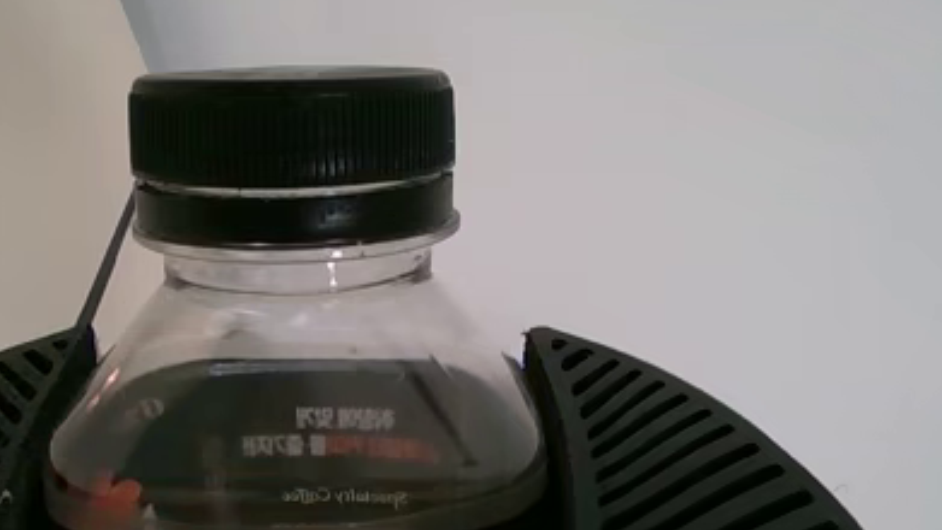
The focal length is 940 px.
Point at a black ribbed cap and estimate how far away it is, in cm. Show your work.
Pixel: (333, 126)
Edges: (292, 68), (292, 244)
Apparent span = 244 - 68 = 176 px
Physical span ~ 1.8 cm
Depth = focal length * physical span / apparent span = 940 * 1.8 / 176 = 9.6 cm
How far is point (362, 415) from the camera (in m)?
0.095
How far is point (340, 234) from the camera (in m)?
0.099
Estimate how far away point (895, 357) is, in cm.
73.0
